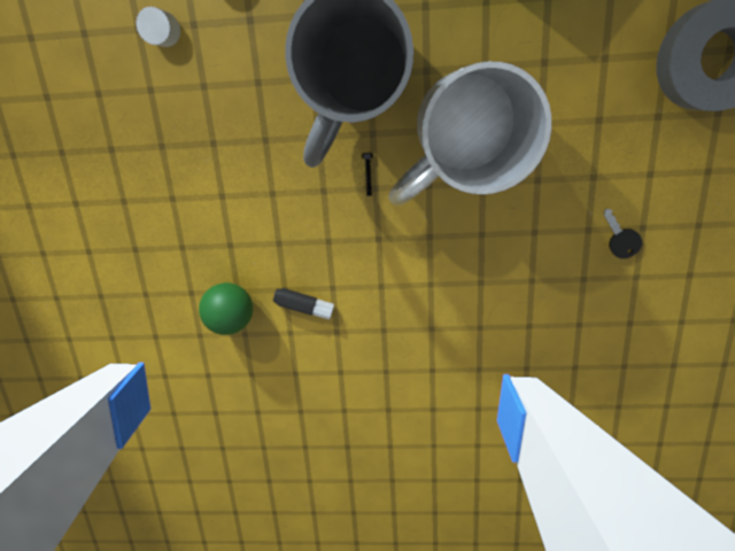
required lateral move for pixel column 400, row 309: right
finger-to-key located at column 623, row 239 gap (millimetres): 338
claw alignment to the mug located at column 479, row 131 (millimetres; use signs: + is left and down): -87, -41
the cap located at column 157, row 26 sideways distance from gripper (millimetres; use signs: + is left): +137
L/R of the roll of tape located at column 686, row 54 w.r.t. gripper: right
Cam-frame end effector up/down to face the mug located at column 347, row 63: up
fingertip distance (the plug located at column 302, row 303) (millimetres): 290
